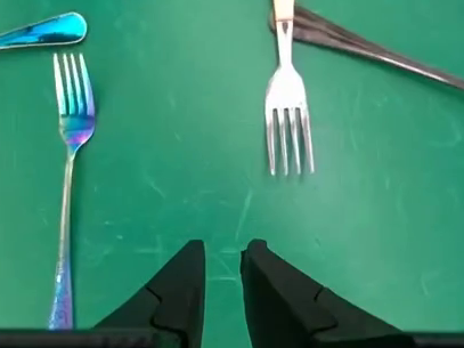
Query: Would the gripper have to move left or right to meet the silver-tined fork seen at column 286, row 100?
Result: Hmm, right.
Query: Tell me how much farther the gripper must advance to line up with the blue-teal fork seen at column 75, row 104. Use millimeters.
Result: I'd say 142 mm.
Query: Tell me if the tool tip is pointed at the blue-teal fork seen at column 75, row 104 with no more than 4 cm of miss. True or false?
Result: false
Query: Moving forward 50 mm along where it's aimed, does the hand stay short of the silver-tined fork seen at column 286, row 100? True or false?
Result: true
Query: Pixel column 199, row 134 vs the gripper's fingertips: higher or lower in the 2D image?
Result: Pixel column 199, row 134 is higher in the 2D image.
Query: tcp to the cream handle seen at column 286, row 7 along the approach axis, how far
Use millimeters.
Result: I'd say 145 mm.
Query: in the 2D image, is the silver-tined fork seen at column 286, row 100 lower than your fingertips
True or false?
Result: False.
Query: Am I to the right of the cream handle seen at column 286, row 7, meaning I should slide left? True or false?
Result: false
